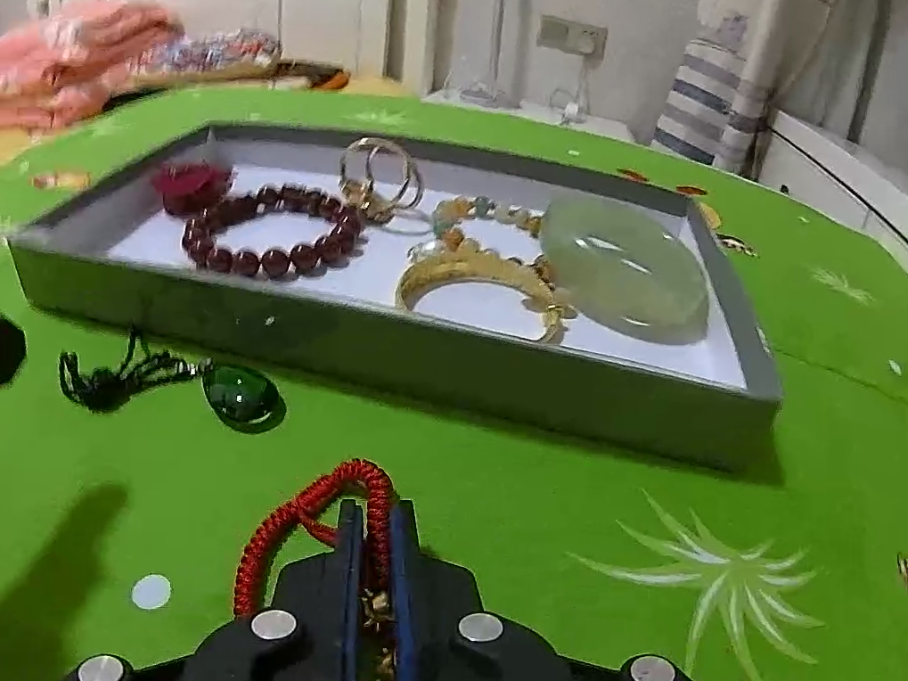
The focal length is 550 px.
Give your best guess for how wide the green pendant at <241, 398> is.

1.9 centimetres

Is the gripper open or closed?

Closed on something

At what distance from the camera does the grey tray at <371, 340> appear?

16.1 centimetres

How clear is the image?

The image is somewhat soft and grainy, but the main objects are easy to make out.

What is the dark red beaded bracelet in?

A shallow grey box with a white inside

